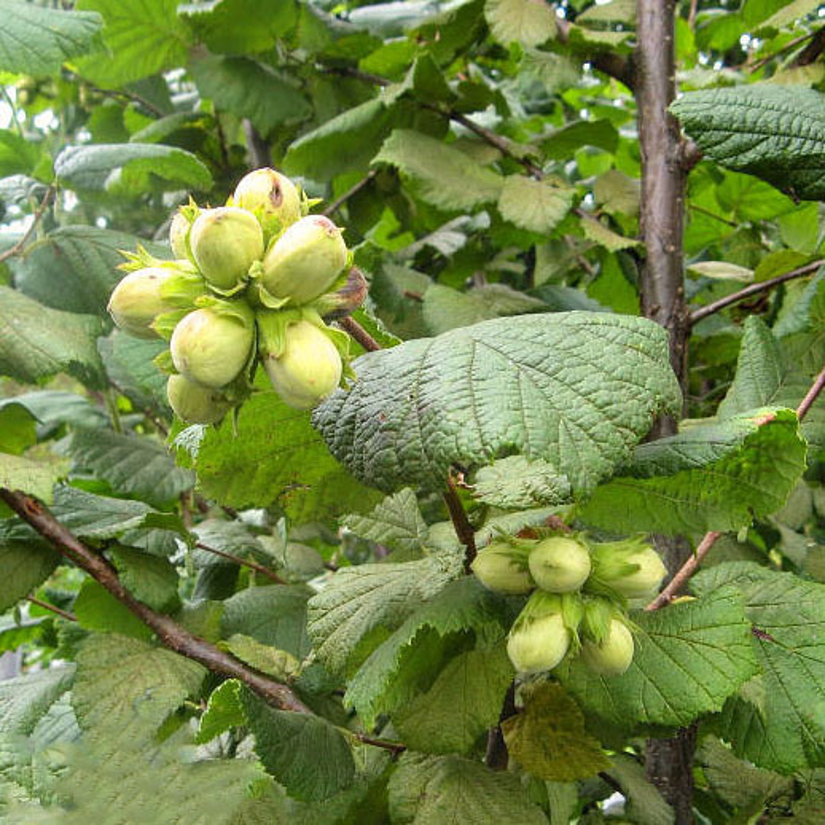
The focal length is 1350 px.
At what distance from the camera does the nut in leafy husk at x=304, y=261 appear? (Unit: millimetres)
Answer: about 312 mm
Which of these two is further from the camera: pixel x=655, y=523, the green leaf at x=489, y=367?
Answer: pixel x=655, y=523
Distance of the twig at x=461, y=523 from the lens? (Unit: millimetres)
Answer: about 377 mm
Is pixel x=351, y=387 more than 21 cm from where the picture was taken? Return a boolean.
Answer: true
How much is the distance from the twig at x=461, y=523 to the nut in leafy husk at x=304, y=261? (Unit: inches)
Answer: about 3.9 in
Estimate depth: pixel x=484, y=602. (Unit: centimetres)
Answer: about 36.8 cm
